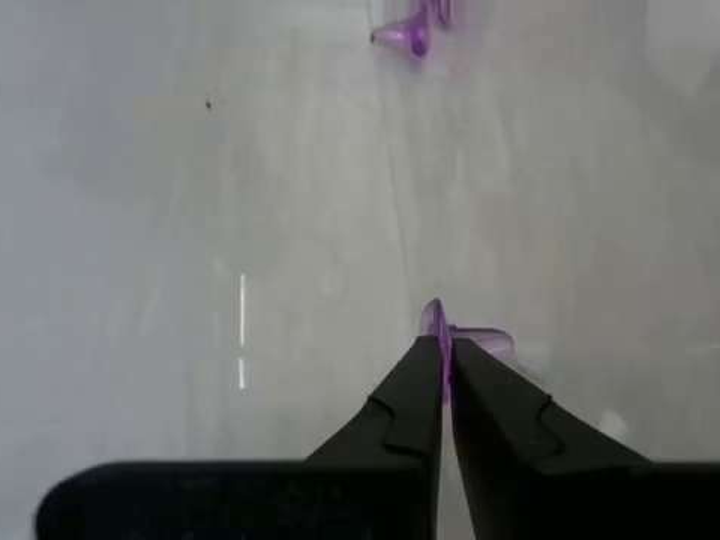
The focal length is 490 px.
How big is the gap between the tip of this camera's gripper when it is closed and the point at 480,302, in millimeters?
43

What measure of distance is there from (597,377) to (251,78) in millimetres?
156

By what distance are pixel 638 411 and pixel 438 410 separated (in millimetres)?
93

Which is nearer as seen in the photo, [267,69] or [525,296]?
[525,296]

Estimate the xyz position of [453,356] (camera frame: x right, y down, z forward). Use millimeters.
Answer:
(18, 17, 93)

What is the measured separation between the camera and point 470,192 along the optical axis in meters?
0.16

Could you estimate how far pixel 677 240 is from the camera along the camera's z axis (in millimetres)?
154

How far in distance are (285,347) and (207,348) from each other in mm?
22

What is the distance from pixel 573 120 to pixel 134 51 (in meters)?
0.17

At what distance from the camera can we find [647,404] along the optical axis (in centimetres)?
13.3

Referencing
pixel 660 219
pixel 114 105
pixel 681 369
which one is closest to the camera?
pixel 681 369

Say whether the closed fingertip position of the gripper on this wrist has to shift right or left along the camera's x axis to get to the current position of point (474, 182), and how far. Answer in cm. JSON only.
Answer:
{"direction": "right", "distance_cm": 2.0}

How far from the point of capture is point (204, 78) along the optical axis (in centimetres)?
18.3

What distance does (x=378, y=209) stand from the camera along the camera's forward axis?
160mm

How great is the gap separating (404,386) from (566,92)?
0.500 feet

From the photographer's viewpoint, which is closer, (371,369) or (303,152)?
(371,369)

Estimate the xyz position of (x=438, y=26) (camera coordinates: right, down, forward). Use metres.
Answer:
(0.032, -0.098, 0.194)

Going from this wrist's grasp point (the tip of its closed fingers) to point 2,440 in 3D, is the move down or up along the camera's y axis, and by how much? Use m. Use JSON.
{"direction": "down", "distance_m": 0.024}

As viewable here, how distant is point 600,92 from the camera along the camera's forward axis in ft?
0.59

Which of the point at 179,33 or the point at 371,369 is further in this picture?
the point at 179,33

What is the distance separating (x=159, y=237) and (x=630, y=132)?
0.553 ft

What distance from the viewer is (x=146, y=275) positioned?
0.15m

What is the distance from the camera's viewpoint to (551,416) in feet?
0.22

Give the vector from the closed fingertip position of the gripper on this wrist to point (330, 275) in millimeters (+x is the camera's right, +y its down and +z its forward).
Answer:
(-28, -18, 42)

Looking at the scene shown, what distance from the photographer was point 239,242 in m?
0.15

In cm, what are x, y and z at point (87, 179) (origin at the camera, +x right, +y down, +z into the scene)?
(-8.8, -2.9, 16.5)

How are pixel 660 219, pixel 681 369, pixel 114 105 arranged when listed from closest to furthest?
pixel 681 369 < pixel 660 219 < pixel 114 105
